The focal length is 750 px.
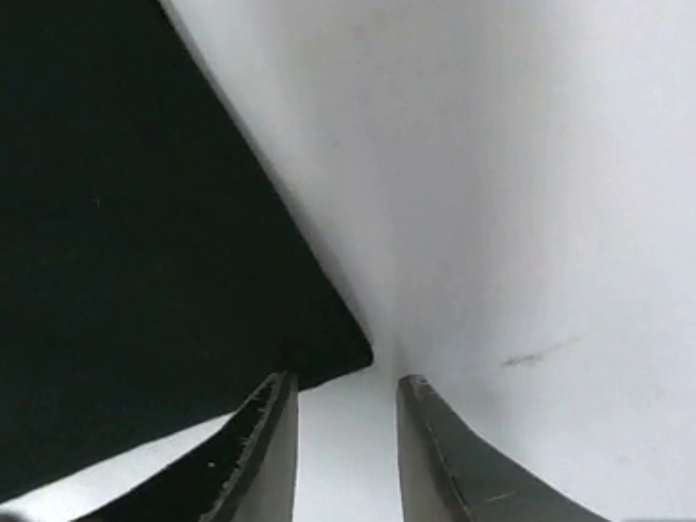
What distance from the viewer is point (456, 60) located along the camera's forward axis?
0.411ft

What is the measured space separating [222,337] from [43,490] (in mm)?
77

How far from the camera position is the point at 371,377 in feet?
0.499

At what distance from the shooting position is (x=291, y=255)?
0.145 meters

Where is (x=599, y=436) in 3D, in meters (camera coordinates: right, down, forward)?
(0.050, 0.035, 0.145)

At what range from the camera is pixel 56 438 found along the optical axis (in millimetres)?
180

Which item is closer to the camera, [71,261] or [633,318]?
[633,318]

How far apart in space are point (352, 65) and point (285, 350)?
0.191 feet

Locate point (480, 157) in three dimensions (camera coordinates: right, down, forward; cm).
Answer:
(2.3, -1.8, 13.0)

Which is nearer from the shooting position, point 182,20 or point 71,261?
point 182,20

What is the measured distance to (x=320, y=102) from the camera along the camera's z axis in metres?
0.133

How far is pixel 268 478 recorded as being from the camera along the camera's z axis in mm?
101

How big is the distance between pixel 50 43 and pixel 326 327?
0.241 ft

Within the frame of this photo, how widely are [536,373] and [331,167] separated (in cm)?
5.6

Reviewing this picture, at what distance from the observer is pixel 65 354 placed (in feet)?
0.551

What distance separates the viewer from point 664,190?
125 millimetres

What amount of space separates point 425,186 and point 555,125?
0.024 meters

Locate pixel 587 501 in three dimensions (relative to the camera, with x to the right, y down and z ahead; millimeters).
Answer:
(50, 50, 151)

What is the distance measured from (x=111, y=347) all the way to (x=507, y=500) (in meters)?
0.107

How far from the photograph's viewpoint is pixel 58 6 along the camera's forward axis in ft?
0.445
